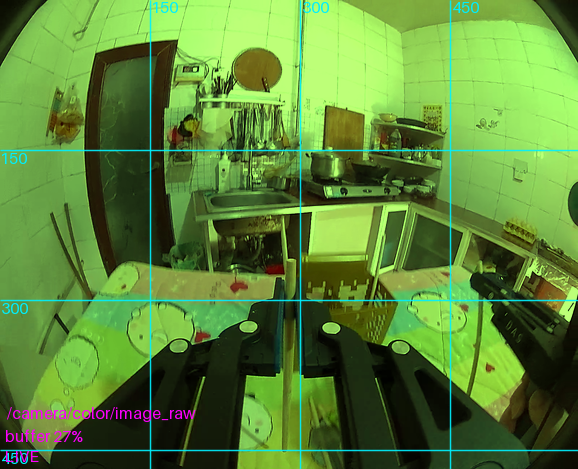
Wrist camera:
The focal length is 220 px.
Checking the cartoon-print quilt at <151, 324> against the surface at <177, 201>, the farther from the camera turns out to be the surface at <177, 201>.
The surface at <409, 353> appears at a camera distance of 5.9 cm.
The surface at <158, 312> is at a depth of 36.5 cm.
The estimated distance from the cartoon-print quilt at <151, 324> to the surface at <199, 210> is 76.0 cm.
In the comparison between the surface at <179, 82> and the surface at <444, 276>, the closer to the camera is the surface at <444, 276>.
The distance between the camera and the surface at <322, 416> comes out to 21.6 cm.
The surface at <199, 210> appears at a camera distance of 101.8 cm.
